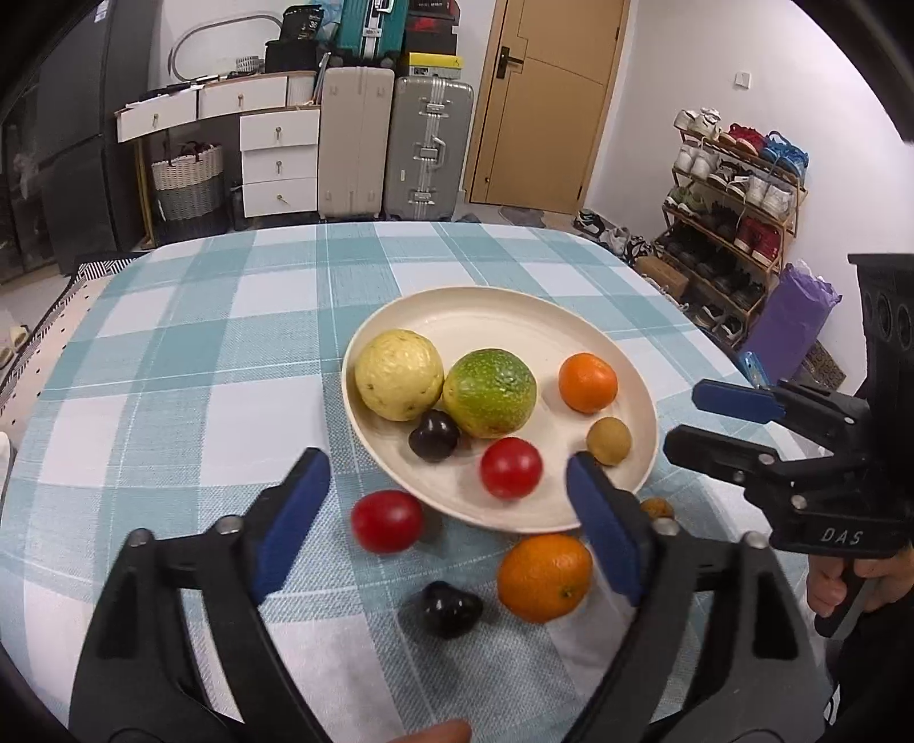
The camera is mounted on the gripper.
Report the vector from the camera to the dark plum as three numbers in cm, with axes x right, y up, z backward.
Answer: (0.1, -9.4, -10.7)
